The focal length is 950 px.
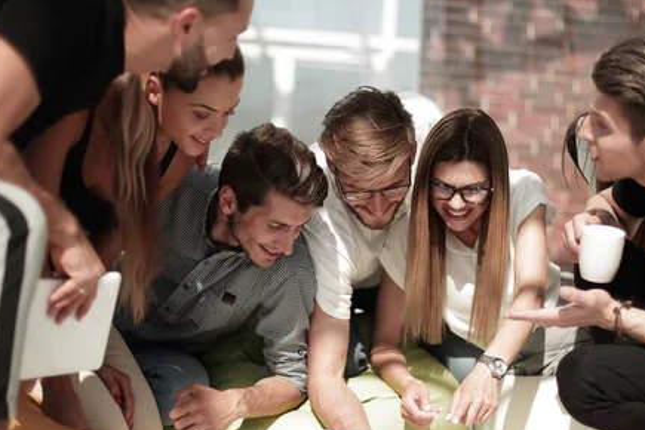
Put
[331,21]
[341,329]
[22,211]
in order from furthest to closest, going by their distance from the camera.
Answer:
[331,21] → [341,329] → [22,211]

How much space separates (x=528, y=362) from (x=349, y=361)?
0.46 meters

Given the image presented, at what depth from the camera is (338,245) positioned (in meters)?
2.24

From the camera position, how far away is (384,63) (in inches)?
224

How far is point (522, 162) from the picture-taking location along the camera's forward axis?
5.80m

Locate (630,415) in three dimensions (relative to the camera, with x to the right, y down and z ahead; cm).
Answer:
(59, 39, 180)

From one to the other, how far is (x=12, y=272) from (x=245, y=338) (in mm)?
1232

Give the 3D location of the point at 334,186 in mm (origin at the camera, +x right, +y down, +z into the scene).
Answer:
(28, -69, 2255)

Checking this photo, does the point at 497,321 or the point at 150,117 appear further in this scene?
the point at 497,321

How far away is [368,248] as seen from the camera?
230 centimetres

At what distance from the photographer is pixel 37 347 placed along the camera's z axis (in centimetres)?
142

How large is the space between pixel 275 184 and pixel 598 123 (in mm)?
685

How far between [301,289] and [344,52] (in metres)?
3.61

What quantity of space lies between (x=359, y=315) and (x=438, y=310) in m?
0.41

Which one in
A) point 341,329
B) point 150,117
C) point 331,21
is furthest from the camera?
point 331,21

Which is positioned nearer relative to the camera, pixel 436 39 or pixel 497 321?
pixel 497 321

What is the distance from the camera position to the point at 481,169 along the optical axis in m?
2.13

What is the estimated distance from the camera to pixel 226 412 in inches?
80.5

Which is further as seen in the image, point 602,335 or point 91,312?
point 602,335

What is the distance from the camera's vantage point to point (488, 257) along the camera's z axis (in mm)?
2188

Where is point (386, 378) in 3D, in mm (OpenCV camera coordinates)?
(159, 409, 2352)

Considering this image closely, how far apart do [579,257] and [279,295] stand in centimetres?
70

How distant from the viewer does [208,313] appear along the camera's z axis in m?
2.24
